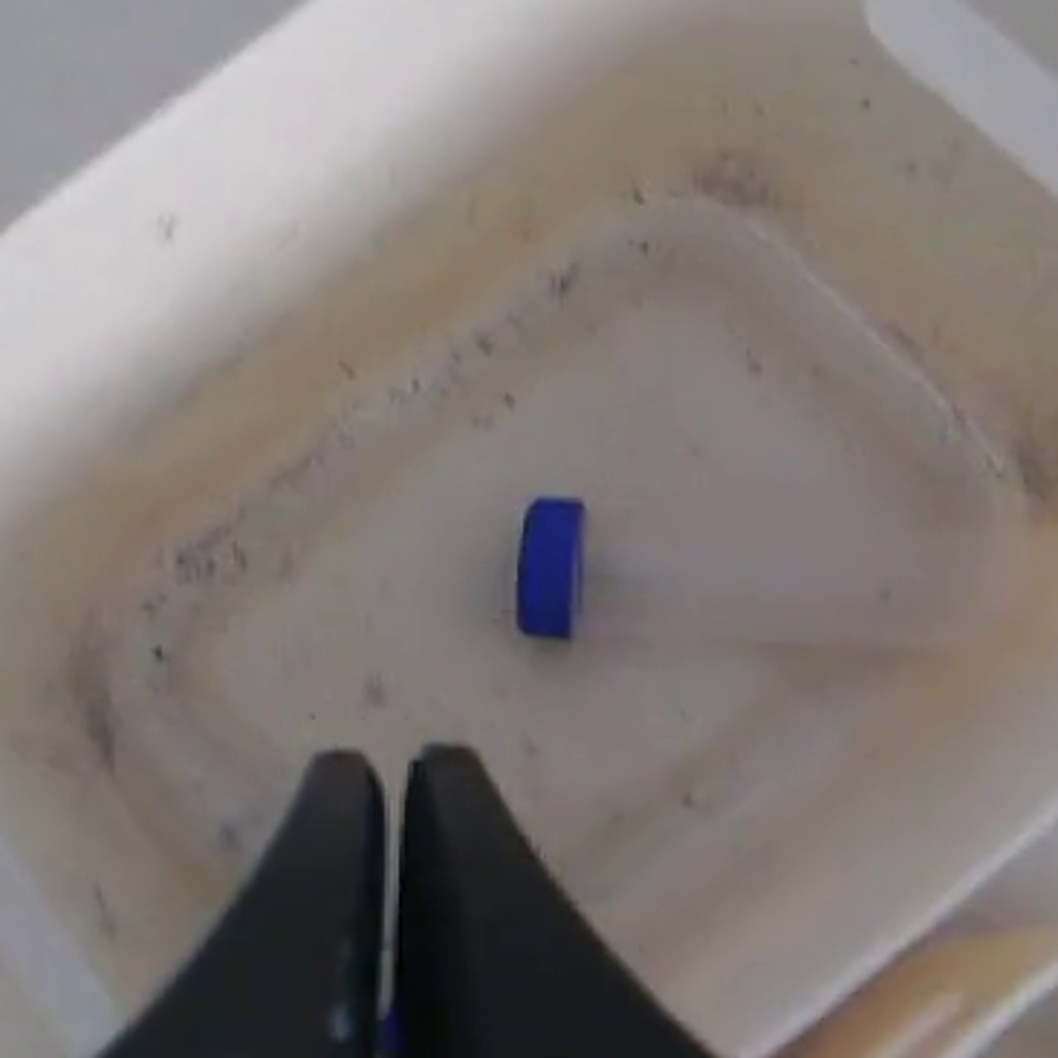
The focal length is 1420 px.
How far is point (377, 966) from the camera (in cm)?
9.1
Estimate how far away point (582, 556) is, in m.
0.353
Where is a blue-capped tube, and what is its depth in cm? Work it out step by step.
Pixel: (550, 570)
Edge pixels: (519, 564), (1008, 608)
Size in pixels = sqrt((1008 - 519)^2 + (608 - 564)^2) = 491 px
Actual size ≈ 11.4 cm
Distance from the camera = focal length * actual size / size in pixels = 1420 * 11.4 / 491 = 33.0 cm
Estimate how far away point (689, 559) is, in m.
0.350
